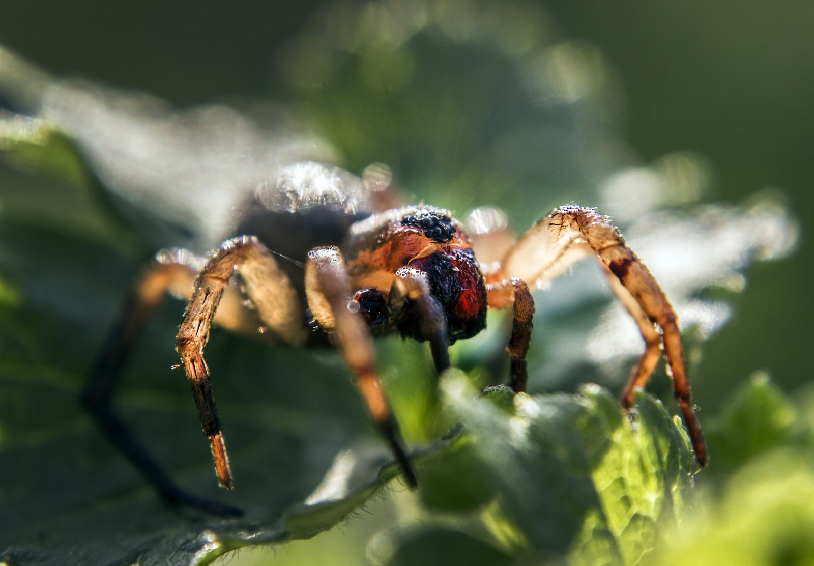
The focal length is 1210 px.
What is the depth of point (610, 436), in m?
0.036
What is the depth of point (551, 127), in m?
0.067
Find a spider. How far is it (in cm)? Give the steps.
Location: (366, 294)
Opposite edges: (117, 323), (645, 270)
Apparent size = sqrt((645 - 117)**2 + (323 - 270)**2) = 531 px
Physical size ~ 2.1 cm
Distance = focal length * physical size / apparent size = 1210 * 2.1 / 531 = 4.8 cm
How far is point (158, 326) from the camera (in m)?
0.054
